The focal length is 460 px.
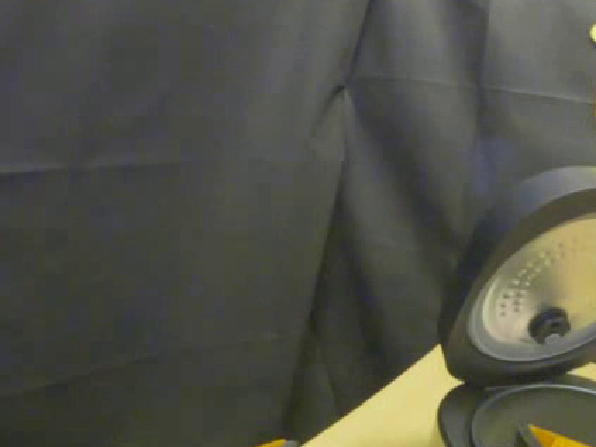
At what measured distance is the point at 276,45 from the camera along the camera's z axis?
2.898 ft

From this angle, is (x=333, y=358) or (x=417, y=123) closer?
(x=417, y=123)

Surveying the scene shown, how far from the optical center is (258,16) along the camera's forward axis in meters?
0.838

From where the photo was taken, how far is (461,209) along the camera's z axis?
941 millimetres

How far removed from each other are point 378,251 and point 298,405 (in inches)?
20.80

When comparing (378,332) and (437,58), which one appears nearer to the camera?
(437,58)

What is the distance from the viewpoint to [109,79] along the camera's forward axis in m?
0.689

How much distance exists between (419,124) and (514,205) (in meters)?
0.712

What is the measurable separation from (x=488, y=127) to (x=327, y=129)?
14.35 inches

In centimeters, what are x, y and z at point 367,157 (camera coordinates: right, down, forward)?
(16.3, -18.2, 106.4)

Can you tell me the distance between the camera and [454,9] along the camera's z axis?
90.2 cm

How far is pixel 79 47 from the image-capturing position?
2.094 feet

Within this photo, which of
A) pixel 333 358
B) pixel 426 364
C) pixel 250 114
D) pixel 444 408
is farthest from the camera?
pixel 333 358

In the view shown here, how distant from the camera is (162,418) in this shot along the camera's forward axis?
86.1 centimetres

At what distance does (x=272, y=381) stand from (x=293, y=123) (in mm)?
689

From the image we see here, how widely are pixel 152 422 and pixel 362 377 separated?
1.908 ft

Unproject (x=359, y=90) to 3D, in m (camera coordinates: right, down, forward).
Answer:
(0.140, -0.370, 1.055)

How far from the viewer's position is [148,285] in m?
0.813

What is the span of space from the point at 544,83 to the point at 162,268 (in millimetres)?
878

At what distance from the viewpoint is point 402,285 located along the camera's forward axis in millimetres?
1046

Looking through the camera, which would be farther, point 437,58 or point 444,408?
point 437,58

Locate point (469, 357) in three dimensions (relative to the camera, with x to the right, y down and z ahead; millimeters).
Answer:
(167, 154, 408)

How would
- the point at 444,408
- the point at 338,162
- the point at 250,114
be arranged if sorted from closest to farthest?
the point at 444,408, the point at 250,114, the point at 338,162
